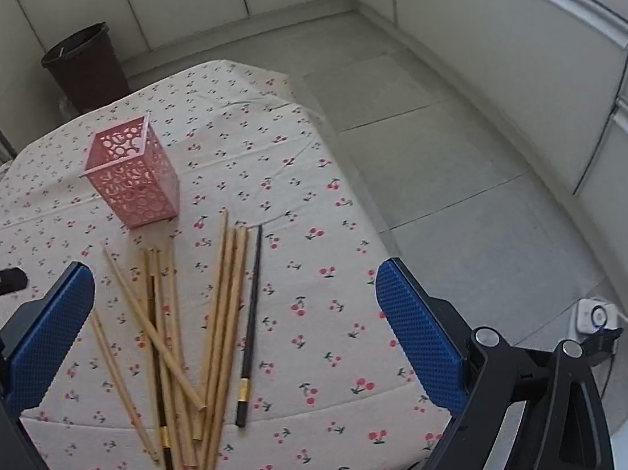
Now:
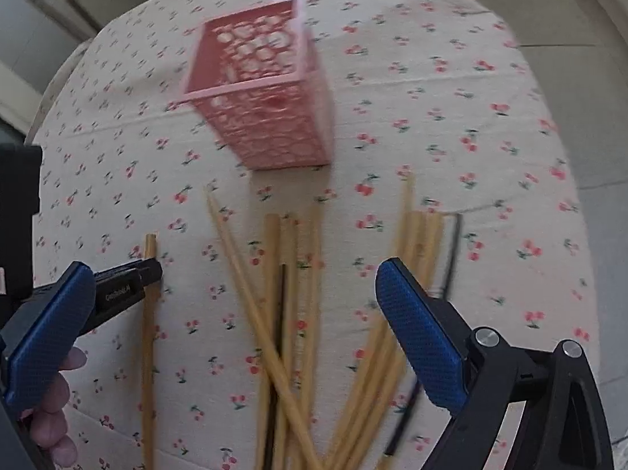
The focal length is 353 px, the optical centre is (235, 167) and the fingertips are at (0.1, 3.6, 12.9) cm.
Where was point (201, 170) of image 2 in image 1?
[98, 234]
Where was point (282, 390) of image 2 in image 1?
[161, 351]
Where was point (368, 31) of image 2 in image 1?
[202, 134]
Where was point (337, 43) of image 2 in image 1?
[182, 144]
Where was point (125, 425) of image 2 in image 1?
[57, 414]
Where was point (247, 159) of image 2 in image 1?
[126, 220]
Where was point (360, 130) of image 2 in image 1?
[195, 193]
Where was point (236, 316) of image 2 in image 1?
[126, 313]
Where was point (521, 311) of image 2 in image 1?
[315, 270]
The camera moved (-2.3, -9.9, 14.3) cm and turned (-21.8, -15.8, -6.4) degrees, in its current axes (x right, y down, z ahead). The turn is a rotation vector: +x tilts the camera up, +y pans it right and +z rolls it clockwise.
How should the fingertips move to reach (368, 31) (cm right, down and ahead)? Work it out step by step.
Match in image 1: (202, 134)
Lens distortion: too large to triangulate
Estimated depth ≈ 29.1 cm
Right of the camera ≈ 12.2 cm
Down from the camera ≈ -12.6 cm
Offset = (right, down, depth) - fingertips = (12.2, -12.6, 29.1) - (0.1, 3.6, 12.9) = (12.1, -16.2, 16.2) cm
Would the fingertips close on that exact spot? no
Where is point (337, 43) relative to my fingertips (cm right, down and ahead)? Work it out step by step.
Match in image 1: (182, 144)
Lens distortion: too large to triangulate
Estimated depth ≈ 29.9 cm
Right of the camera ≈ 9.3 cm
Down from the camera ≈ -11.4 cm
Offset = (right, down, depth) - fingertips = (9.3, -11.4, 29.9) - (0.1, 3.6, 12.9) = (9.2, -15.0, 17.0) cm
Would the fingertips close on that exact spot? no
